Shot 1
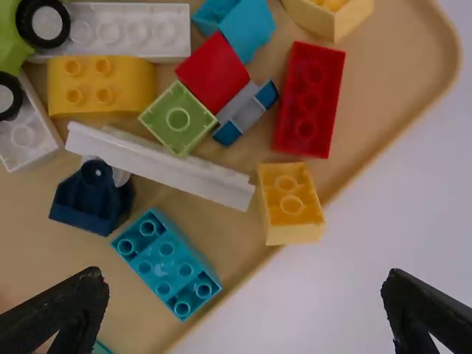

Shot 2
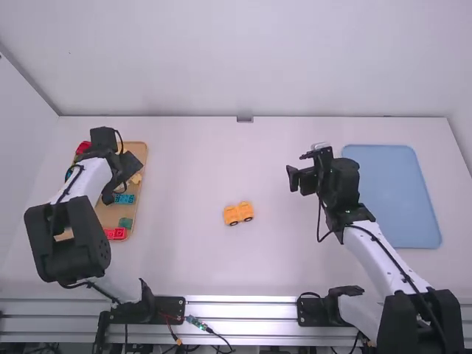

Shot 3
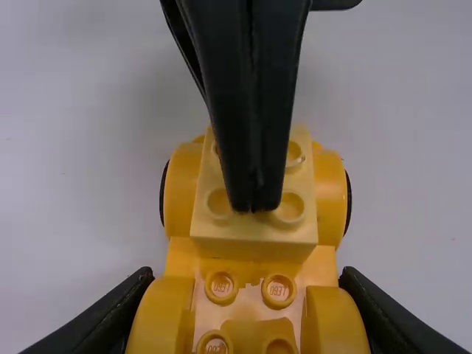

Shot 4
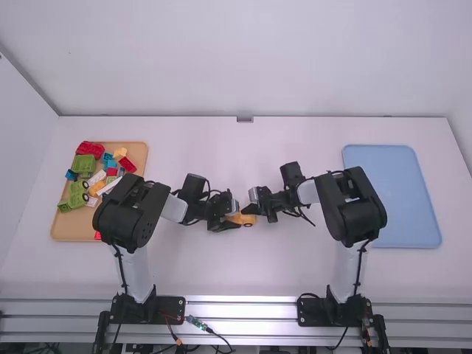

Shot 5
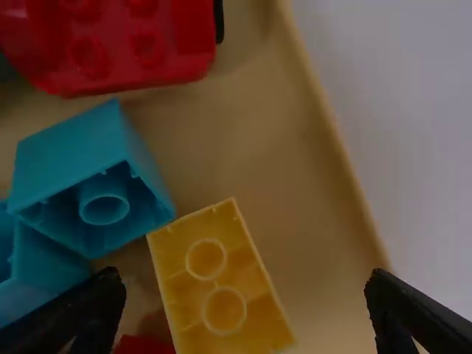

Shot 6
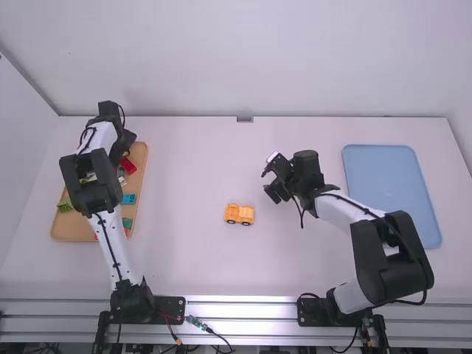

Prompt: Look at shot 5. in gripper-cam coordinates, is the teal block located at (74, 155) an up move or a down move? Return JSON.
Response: {"answer": "up"}

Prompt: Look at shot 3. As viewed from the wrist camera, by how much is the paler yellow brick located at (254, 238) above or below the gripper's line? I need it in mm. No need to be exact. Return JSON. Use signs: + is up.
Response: {"up_mm": 28}

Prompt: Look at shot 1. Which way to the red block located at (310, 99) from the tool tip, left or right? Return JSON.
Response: {"answer": "right"}

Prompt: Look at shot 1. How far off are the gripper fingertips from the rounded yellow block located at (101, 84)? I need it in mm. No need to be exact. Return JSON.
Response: {"answer_mm": 136}

